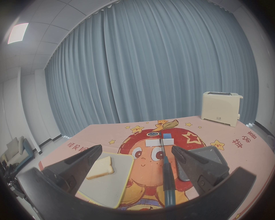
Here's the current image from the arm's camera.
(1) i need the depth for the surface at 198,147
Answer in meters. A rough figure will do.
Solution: 0.21 m
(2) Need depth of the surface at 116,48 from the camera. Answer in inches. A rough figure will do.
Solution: 33 in
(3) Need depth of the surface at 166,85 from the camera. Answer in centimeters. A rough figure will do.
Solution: 87 cm
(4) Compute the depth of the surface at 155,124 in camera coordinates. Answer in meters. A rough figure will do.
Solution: 0.46 m
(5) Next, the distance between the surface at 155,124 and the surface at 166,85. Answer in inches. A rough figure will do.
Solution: 24 in
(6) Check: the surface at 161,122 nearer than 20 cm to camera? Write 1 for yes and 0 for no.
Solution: 0
